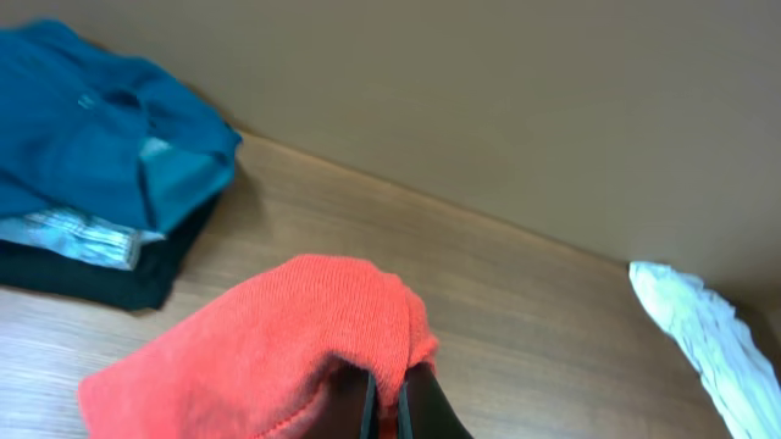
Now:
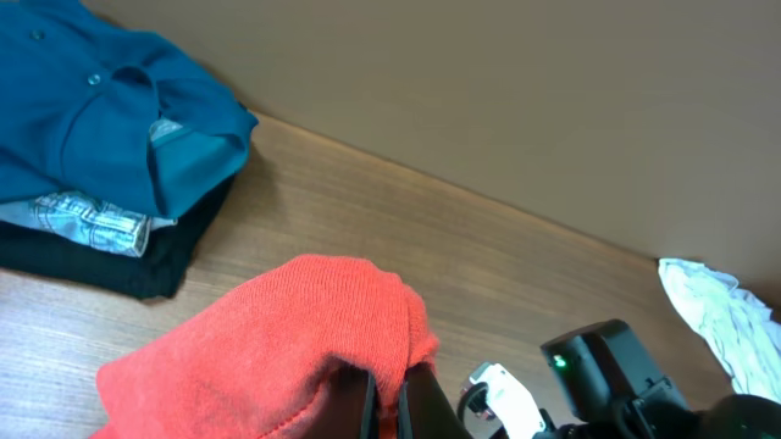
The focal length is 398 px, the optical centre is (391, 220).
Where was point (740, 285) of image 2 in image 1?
[705, 286]
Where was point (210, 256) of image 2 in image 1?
[197, 269]
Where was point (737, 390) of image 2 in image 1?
[706, 386]
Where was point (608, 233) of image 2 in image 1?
[580, 240]
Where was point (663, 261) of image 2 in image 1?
[633, 265]
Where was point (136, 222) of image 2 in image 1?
[125, 236]
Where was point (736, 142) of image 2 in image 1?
[687, 151]
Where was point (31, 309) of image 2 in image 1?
[20, 323]
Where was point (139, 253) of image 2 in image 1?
[129, 265]
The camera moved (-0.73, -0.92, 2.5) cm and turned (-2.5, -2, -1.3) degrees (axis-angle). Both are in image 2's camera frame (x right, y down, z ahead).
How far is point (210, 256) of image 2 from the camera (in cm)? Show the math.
Match in image 1: (197, 269)
Lens distortion: small
Corrected for the turn = (197, 269) rotated by (2.5, 2, 1.3) degrees = (214, 247)
Disparity in y = 247 - 256 = -9 px, too small to triangulate
Estimated depth ≈ 44.4 cm
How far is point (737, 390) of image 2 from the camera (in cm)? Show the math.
Match in image 1: (706, 386)
Lens distortion: small
Corrected for the turn = (706, 386) rotated by (2.5, 2, 1.3) degrees = (720, 378)
Disparity in x = 720 - 737 = -17 px
Pixels from centre = 720 - 391 = 329 px
Depth = (focal length × move right - pixels from centre × move ahead) / disparity = (398 × (-0.73) - 329 × 2.5) / (-17) = (-290.54 - 822.5) / (-17) = -1113.04 / (-17) = 65.5 cm
